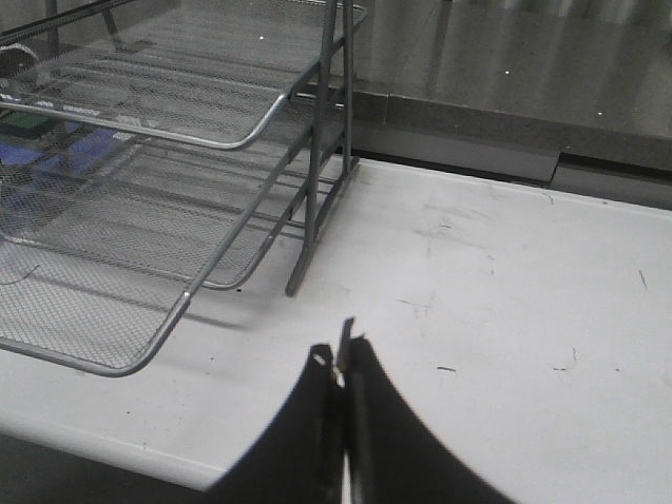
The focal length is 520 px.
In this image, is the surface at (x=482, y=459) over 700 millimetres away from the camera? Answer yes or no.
no
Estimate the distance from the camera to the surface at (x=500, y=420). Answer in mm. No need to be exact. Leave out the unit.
398
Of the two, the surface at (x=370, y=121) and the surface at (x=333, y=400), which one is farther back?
surface at (x=370, y=121)
